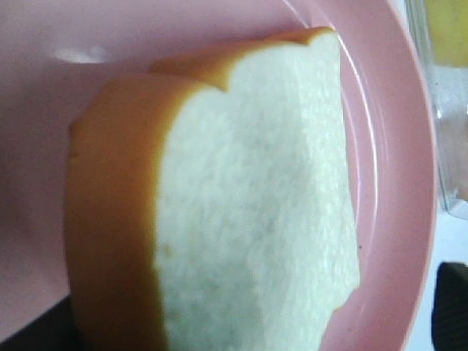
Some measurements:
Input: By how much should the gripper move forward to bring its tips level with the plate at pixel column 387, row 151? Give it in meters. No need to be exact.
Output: The plate at pixel column 387, row 151 is 0.12 meters ahead.
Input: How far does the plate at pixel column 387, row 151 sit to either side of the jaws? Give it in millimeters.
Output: Just about 52 millimeters right.
